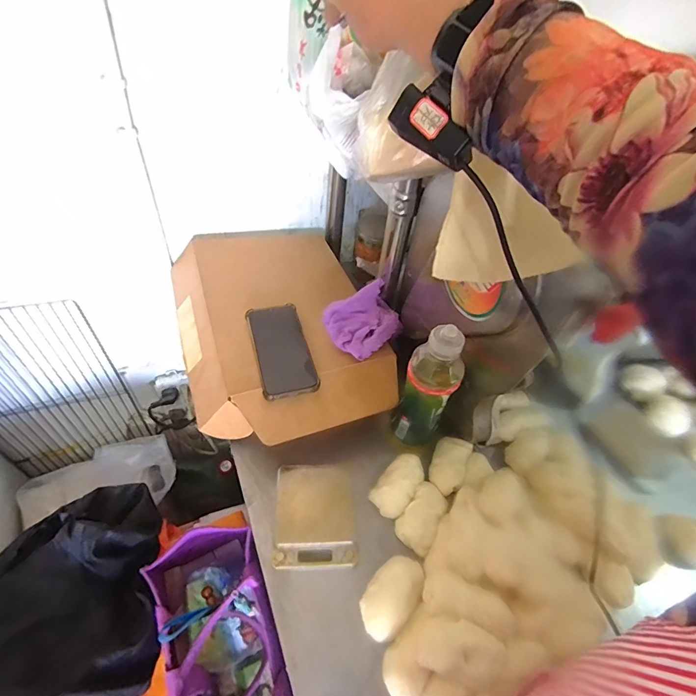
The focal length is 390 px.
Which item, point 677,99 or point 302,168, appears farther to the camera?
point 302,168

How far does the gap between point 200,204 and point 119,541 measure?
596 millimetres

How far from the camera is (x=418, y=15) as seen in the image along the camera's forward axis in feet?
0.973

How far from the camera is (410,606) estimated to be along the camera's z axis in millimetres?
441

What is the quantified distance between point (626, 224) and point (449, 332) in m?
0.258

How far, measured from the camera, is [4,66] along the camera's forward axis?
513mm

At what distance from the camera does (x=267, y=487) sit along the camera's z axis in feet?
1.809

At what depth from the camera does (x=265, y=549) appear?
49.8 centimetres

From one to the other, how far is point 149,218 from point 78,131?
15.3 cm

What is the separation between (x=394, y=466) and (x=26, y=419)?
861 mm

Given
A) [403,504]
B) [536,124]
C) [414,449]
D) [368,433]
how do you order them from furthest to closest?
[368,433] > [414,449] > [403,504] > [536,124]

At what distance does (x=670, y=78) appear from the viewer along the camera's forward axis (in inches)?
7.54

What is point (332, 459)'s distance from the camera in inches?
26.38

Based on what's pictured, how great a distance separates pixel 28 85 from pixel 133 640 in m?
0.782

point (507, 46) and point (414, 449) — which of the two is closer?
point (507, 46)

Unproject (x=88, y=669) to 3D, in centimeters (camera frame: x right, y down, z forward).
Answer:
(-33.5, 41.5, 50.9)

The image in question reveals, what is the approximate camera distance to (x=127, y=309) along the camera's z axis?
793 millimetres

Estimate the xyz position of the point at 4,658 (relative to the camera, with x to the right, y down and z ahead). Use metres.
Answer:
(-0.420, 0.379, 0.482)

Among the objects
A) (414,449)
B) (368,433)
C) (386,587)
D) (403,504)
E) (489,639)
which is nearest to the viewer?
(489,639)

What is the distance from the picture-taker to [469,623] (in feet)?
1.359

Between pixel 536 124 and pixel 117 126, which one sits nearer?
pixel 536 124

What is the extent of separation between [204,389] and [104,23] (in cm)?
49.5

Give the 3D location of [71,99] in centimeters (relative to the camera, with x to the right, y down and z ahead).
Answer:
(-38.7, -34.9, 55.3)
